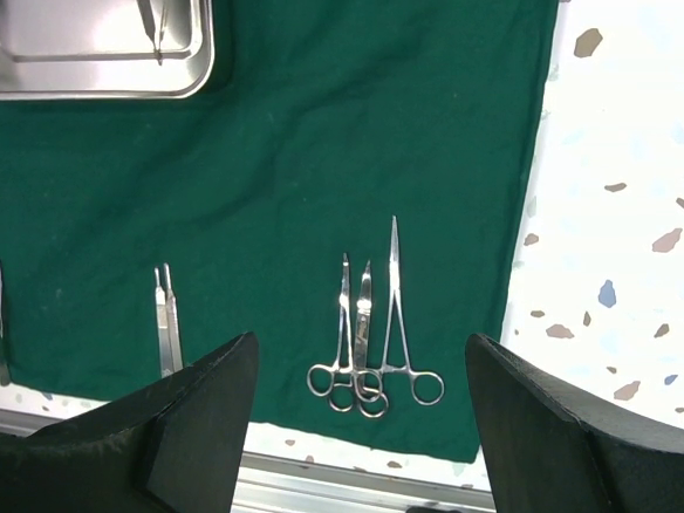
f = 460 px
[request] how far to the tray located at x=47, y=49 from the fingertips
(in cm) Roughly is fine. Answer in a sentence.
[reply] The distance from the fingertips to the tray located at x=47, y=49 is 38 cm.
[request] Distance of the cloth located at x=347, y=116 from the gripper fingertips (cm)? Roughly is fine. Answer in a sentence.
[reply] Measured at the fingertips, my distance to the cloth located at x=347, y=116 is 23 cm.
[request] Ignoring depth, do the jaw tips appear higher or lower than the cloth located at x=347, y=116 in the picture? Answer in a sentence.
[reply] In the picture, the jaw tips appear lower than the cloth located at x=347, y=116.
